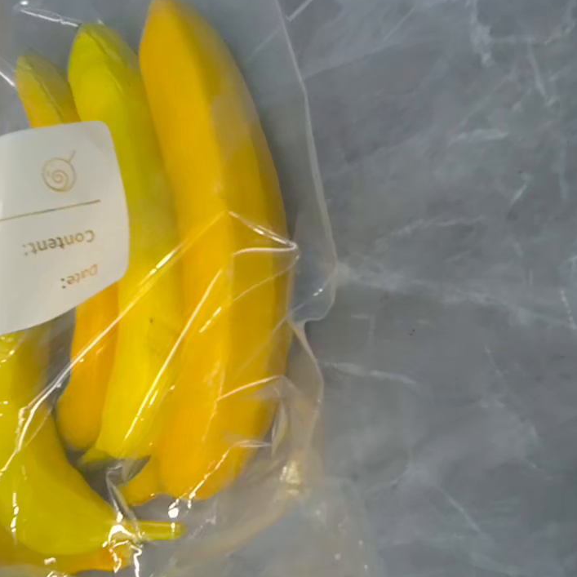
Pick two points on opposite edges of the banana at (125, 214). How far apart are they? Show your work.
Physical span ≈ 14.7 cm
Opposite edges: (118, 35), (136, 458)
Apparent span = √((136 − 118)² + (458 − 35)²) = 423 px
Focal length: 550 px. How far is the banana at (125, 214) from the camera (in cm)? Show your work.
Distance from the camera = focal length × physical span ÷ apparent span = 550 × 14.7 ÷ 423 = 19.1 cm
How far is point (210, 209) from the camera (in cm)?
17.7
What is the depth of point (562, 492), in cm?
14.9
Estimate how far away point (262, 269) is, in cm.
18.0
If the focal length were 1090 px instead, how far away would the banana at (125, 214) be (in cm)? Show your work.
Distance from the camera = focal length × physical span ÷ apparent span = 1090 × 14.7 ÷ 423 = 37.9 cm
